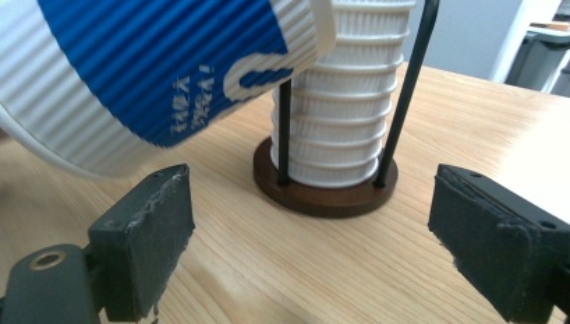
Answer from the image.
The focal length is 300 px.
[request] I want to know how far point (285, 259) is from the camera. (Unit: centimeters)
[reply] Maybe 16.4 centimeters.
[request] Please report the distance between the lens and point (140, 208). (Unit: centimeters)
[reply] Looks like 6.9 centimeters.
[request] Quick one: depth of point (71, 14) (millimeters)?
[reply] I'd say 80 millimeters.
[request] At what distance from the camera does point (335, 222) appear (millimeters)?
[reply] It's about 189 millimeters away.
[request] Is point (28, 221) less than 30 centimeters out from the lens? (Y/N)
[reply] Y
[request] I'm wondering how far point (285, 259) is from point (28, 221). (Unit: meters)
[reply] Best guess: 0.154 meters.
